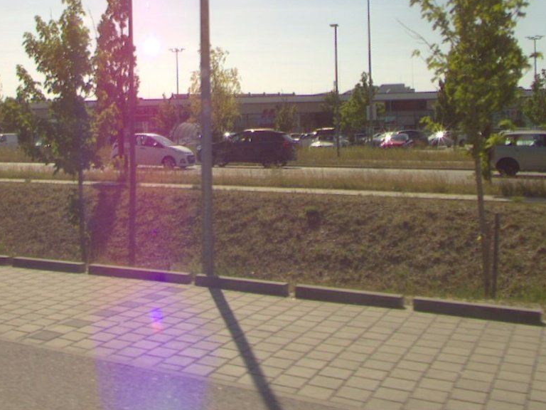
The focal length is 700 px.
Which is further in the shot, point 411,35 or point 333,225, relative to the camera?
point 333,225

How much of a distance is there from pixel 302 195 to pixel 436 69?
6053mm

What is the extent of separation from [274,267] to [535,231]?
15.0 feet

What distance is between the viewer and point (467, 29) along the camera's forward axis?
1070 centimetres

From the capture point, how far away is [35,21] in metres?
13.1

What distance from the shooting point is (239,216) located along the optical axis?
51.0 ft

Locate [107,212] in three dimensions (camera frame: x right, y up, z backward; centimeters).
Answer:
(-400, -21, -1655)

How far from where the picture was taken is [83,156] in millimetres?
12955

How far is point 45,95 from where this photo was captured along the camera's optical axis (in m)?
12.8

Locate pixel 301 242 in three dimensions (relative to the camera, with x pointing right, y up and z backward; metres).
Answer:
(0.52, -0.71, -14.46)

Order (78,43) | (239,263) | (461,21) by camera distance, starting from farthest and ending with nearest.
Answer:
(239,263), (78,43), (461,21)

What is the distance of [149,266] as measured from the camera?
14682 millimetres

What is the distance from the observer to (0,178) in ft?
73.2

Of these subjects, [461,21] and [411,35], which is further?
[411,35]

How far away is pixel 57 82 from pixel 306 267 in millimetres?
5854

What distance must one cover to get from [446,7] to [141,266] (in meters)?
7.95

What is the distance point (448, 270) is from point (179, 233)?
5.63 meters

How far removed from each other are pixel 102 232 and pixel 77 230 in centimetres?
69

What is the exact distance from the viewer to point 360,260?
44.7 ft

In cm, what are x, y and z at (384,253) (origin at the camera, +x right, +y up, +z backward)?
(199, -82, -1365)

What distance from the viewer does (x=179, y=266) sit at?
14.5 meters

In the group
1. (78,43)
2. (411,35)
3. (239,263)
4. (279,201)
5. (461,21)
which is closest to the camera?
(461,21)

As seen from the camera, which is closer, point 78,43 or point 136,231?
point 78,43
